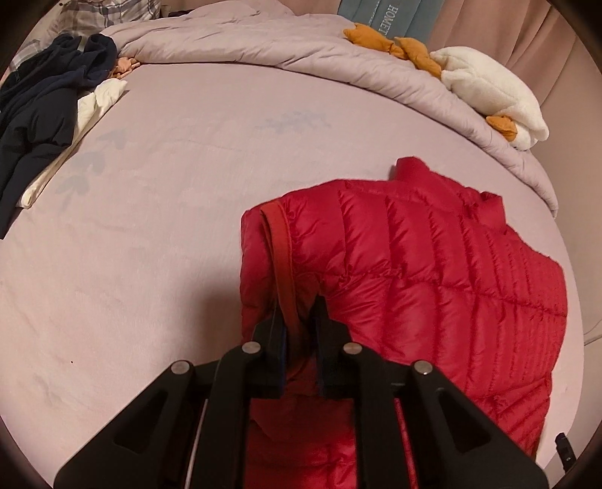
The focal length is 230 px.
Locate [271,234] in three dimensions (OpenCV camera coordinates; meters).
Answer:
(-0.014, -0.005, 0.104)

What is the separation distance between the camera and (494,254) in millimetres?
139

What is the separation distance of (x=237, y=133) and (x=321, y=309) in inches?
9.03

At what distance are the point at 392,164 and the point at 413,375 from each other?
268 millimetres

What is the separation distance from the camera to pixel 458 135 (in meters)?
0.406

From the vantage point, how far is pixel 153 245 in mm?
158

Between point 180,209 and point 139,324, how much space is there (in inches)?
4.00

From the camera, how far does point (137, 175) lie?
185 mm

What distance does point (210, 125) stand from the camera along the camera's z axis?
0.238 meters

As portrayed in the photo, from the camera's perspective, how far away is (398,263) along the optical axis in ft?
0.382

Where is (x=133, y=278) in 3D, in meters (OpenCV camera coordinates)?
(-0.129, 0.024, 0.141)

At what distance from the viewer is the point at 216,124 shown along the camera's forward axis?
0.241m

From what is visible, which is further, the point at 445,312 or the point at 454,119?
the point at 454,119

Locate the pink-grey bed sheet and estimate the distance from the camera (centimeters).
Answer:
(169, 188), 18.6 centimeters

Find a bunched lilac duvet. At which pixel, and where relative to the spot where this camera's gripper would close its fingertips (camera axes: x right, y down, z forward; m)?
(263,49), offset (-0.075, -0.427, 0.199)

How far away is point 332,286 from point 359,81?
1.488 feet

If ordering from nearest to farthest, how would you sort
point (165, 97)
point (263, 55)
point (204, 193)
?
point (204, 193), point (165, 97), point (263, 55)

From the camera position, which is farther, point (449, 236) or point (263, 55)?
point (263, 55)

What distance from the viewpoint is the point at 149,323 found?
0.427 feet

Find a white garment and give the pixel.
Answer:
[94,109]
